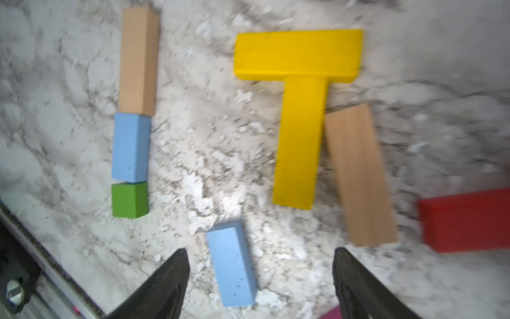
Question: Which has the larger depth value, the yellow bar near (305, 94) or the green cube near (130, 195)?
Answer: green cube

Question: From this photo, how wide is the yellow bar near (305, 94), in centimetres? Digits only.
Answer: 3.0

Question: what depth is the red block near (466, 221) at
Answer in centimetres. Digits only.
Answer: 10.9

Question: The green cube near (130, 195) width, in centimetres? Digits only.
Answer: 3.3

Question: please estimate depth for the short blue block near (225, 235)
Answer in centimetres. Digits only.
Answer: 14.8

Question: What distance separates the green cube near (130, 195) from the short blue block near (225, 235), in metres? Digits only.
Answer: 0.101

